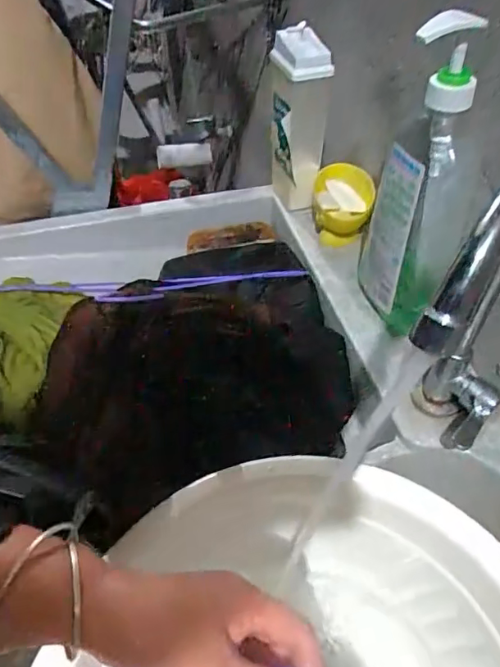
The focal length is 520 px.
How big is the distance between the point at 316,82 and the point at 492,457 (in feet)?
1.36

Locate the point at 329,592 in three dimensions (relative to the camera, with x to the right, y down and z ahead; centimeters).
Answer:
(7.6, 24.7, 49.6)

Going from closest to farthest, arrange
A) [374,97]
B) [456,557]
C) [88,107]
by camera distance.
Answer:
[456,557] → [374,97] → [88,107]

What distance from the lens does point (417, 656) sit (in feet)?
1.47

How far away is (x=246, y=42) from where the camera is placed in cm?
107.6

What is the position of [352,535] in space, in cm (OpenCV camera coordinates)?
(9.8, 19.2, 49.7)

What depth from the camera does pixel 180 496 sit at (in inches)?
16.56

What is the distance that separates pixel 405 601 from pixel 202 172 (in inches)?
60.50

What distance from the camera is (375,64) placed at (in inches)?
22.00

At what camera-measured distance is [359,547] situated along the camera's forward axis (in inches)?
19.48

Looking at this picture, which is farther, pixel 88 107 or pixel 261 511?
pixel 88 107

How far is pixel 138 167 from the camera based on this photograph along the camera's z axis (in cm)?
205.4

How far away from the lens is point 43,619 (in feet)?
0.80

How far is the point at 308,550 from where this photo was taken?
51.2 centimetres

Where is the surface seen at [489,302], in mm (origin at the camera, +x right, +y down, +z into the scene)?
(175, -22, 381)

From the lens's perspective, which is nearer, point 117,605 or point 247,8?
point 117,605

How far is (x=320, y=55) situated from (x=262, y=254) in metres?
0.23

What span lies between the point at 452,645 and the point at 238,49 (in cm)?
112.6

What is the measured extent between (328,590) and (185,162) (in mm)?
1527

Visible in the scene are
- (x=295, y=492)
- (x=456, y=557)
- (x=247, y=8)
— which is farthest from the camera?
(x=247, y=8)

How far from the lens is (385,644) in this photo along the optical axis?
0.46 metres

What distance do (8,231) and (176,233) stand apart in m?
0.21

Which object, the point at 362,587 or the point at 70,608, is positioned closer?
the point at 70,608
